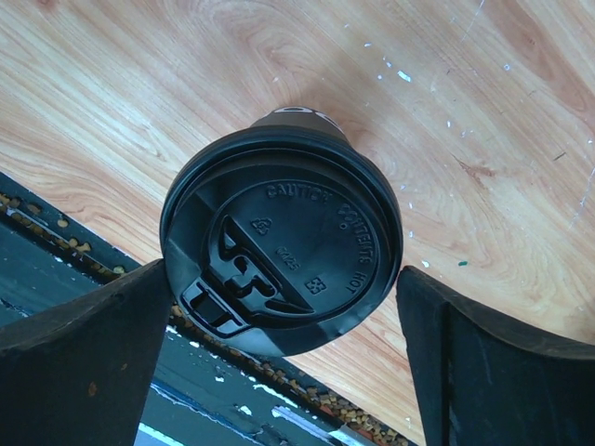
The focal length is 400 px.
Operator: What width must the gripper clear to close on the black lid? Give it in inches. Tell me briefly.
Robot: Roughly 3.2 in.
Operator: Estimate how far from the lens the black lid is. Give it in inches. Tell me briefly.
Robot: Approximately 5.1 in.
